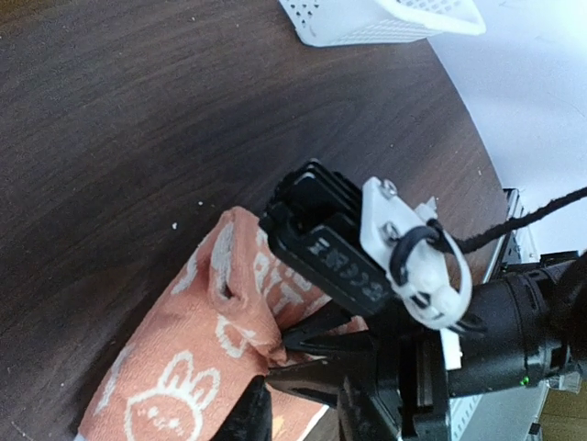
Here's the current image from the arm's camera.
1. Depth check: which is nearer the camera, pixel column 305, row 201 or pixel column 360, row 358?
pixel column 305, row 201
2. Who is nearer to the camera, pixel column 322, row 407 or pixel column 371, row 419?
pixel column 371, row 419
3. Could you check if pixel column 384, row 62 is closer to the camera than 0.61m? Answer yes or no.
yes
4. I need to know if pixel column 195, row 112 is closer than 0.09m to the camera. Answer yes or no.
no
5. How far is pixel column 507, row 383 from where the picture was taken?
about 0.108m
